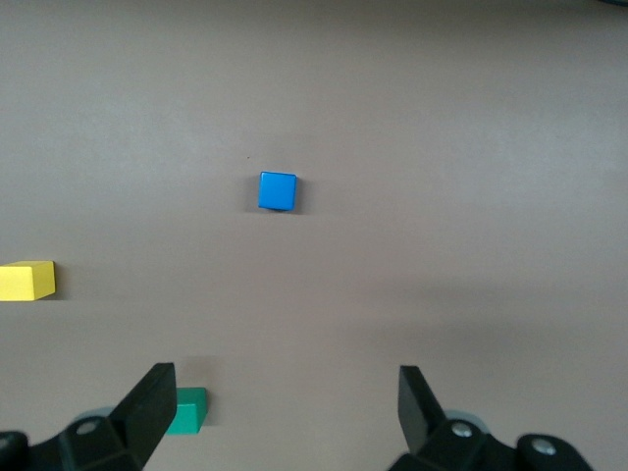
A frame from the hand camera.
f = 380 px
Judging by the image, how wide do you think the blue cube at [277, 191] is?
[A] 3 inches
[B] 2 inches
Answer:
B
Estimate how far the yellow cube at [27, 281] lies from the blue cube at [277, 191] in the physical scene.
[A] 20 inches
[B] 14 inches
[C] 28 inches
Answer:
B
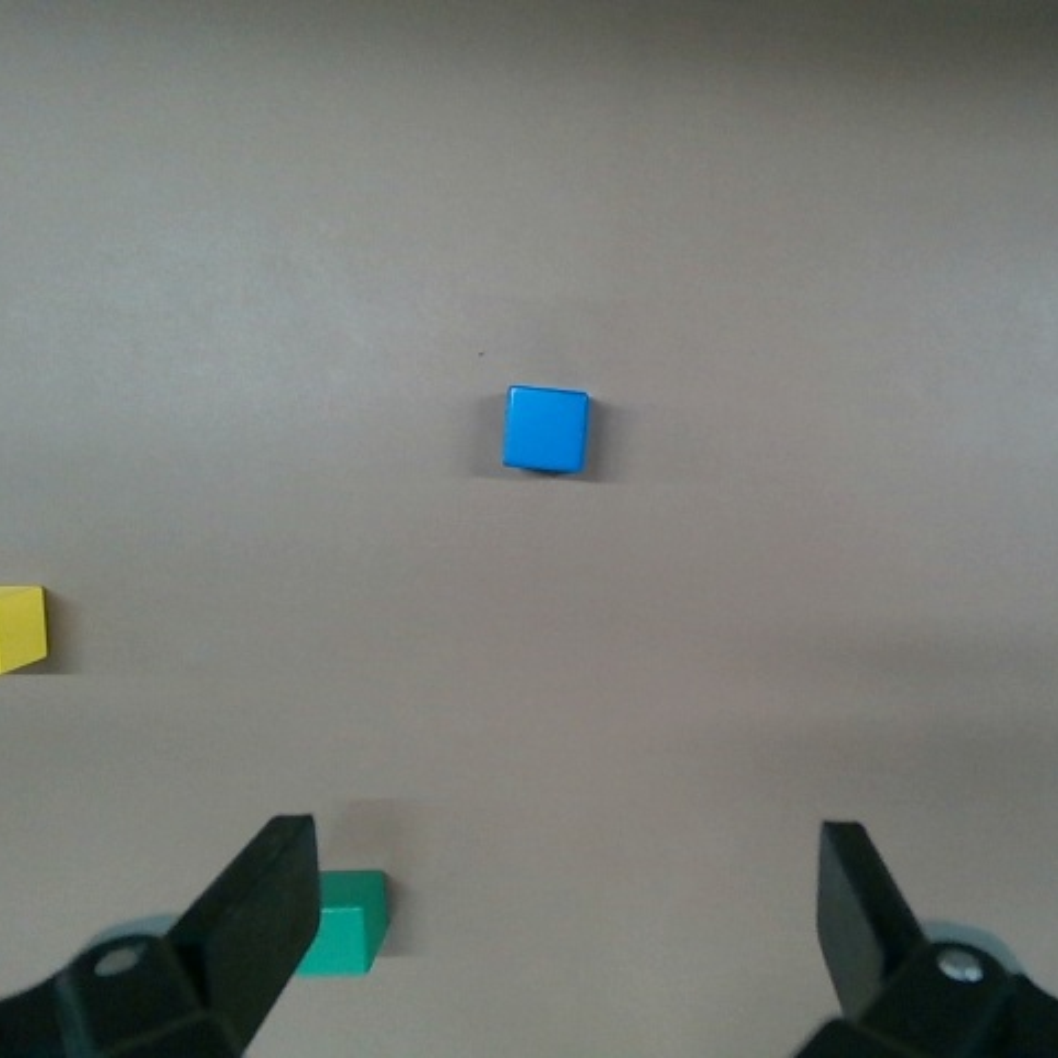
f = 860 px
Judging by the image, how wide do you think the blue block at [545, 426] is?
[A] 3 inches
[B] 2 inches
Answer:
B
